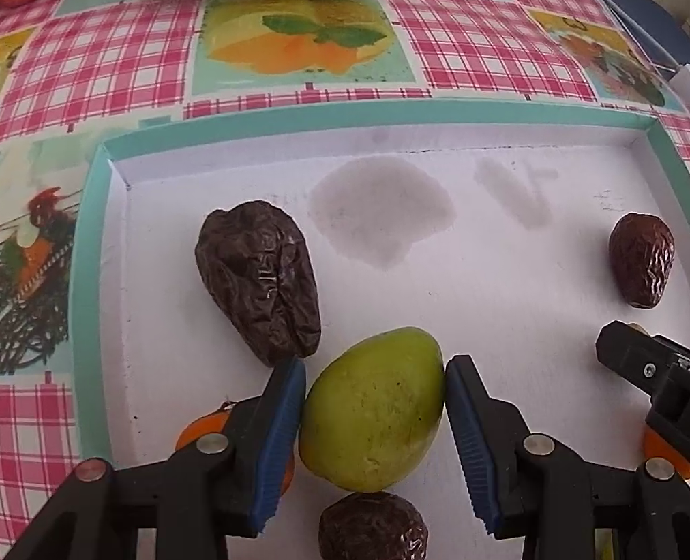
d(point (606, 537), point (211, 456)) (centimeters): 16.3
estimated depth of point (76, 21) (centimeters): 19.9
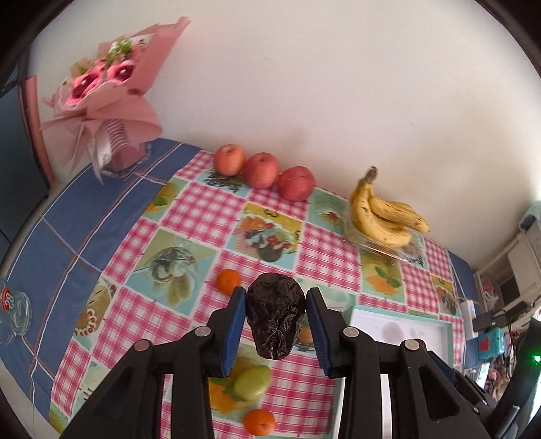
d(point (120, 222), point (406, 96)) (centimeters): 60.4
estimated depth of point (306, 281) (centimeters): 32.8
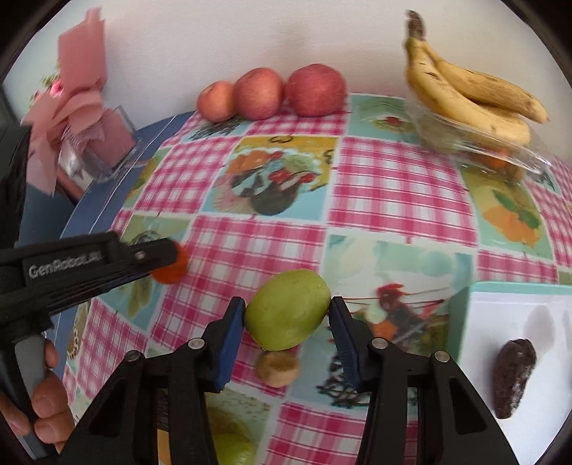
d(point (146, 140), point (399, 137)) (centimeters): 46.0
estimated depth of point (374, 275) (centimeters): 13.6
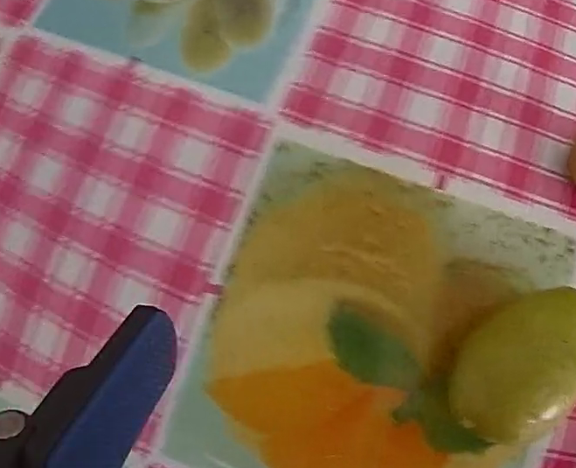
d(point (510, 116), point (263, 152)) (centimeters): 9.1
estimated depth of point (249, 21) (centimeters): 19.5
